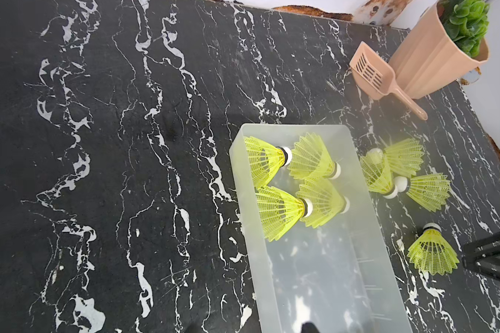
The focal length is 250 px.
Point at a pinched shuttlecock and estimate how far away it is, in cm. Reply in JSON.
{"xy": [430, 252], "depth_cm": 40.9}
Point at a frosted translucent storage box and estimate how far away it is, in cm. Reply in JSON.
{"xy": [321, 274], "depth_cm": 34.1}
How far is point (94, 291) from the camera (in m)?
0.248
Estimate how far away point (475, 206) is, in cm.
51.4
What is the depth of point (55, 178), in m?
0.265
